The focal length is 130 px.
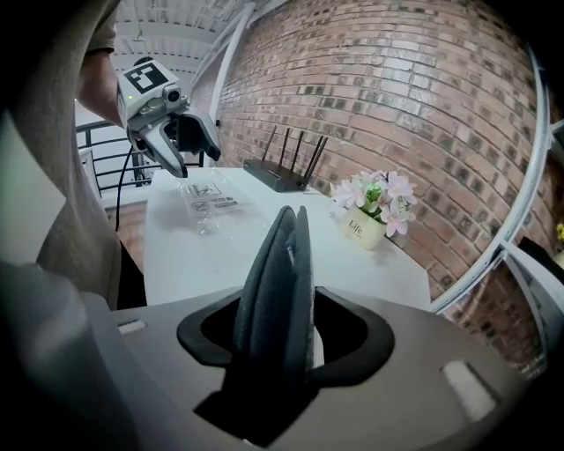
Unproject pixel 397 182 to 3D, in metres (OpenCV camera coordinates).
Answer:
(0.231, -0.079, 0.217)

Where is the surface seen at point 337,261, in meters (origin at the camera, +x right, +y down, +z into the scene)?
(0.108, 0.080, 0.251)

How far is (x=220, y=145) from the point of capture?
1.385 metres

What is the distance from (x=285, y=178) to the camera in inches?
17.67

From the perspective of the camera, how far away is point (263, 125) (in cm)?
79.1

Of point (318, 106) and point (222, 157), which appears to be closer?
point (318, 106)

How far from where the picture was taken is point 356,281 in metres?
0.218

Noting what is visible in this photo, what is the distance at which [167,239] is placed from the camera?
17.2cm

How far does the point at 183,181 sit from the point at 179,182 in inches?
0.69

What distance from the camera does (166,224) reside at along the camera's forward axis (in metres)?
0.192

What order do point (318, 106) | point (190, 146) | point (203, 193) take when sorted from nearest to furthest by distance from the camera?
point (190, 146) < point (203, 193) < point (318, 106)

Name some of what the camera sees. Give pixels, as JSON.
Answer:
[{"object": "slippers", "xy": [278, 282]}]

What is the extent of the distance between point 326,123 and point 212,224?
60.3 centimetres

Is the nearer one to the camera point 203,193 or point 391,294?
point 391,294

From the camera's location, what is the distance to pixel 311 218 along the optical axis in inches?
14.18

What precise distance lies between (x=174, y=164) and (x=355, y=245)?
39.6 cm

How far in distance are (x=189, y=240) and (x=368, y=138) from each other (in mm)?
608

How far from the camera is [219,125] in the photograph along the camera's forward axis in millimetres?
1341
